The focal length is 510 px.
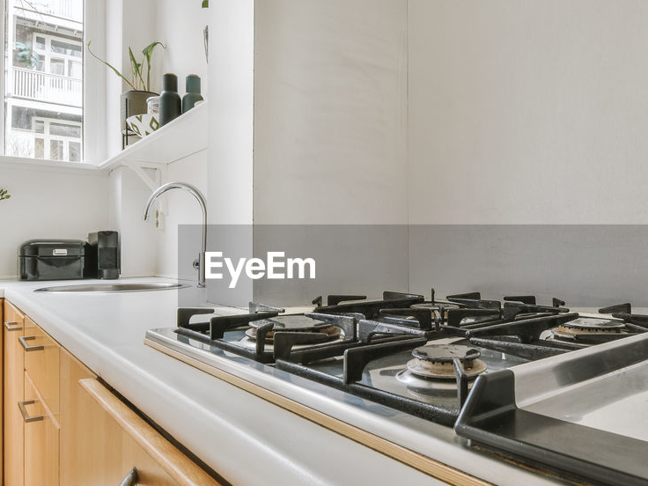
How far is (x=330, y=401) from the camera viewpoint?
37 cm

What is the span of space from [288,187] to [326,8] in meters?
0.47

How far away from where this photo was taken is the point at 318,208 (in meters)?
1.28

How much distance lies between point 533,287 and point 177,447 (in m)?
0.81

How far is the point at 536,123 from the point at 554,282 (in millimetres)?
326

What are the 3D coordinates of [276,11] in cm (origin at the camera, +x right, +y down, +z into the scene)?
(-11, -55, 127)

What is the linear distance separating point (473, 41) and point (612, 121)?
1.40 feet

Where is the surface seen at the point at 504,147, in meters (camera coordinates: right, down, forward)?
(0.39, -0.21, 1.11)

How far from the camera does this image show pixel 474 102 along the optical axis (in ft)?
3.92

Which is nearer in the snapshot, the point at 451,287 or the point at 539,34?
the point at 539,34

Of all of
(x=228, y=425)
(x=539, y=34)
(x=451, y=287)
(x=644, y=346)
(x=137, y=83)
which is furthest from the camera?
(x=137, y=83)

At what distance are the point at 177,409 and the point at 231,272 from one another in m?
0.87

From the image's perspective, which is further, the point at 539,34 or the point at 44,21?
the point at 44,21

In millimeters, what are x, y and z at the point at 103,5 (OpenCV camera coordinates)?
(-1154, -1243, 2819)

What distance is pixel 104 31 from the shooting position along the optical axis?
2813mm

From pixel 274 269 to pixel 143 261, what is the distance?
1499 millimetres

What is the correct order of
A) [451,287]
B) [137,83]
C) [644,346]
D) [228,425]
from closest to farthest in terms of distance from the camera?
1. [228,425]
2. [644,346]
3. [451,287]
4. [137,83]

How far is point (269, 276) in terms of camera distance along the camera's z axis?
1238 mm

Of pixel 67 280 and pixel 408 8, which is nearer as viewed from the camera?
pixel 408 8

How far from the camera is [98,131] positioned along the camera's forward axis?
275cm

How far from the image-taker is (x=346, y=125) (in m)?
1.34

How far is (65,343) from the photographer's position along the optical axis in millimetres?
866

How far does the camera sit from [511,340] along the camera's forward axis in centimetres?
56
